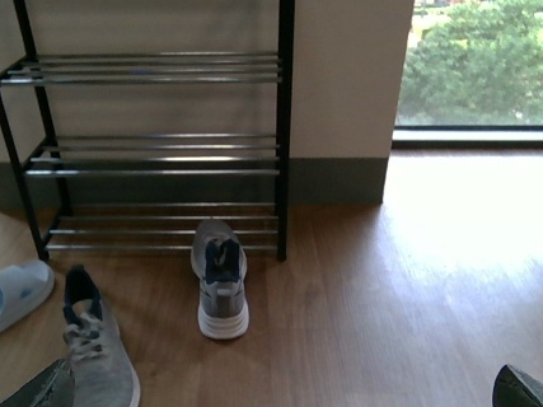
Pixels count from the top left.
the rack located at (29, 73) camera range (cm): 103.8
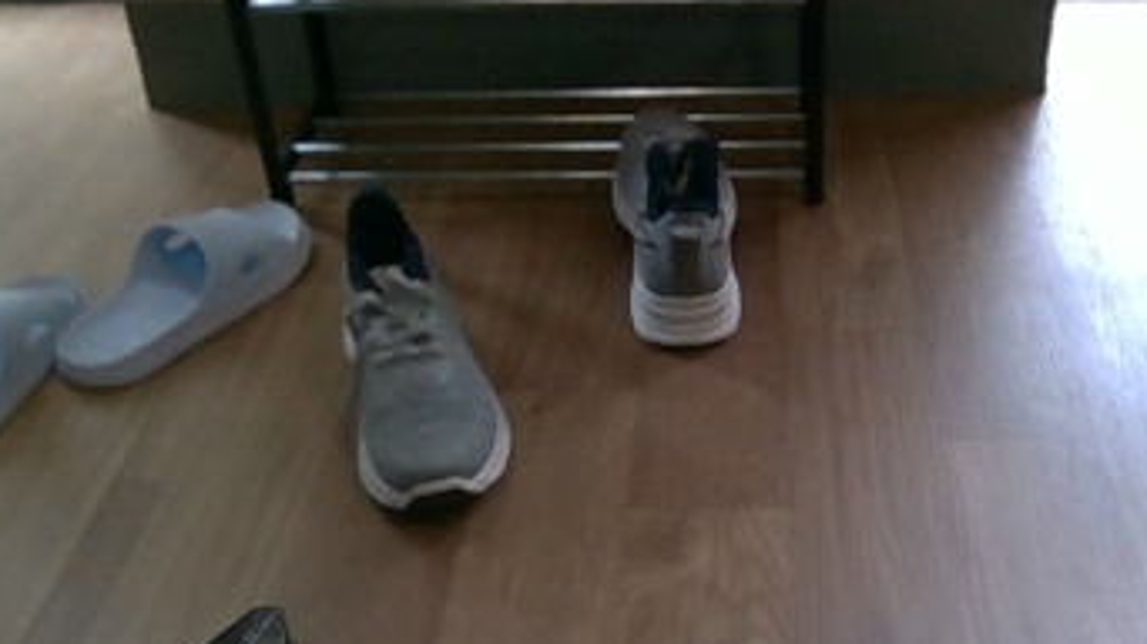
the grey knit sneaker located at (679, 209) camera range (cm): 108.4
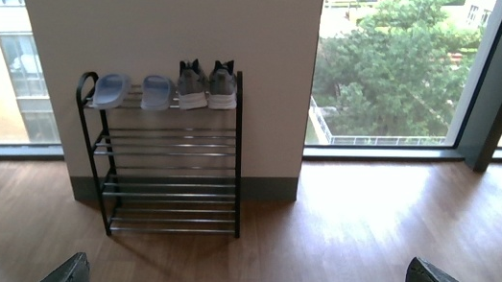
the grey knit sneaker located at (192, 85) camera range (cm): 117.2
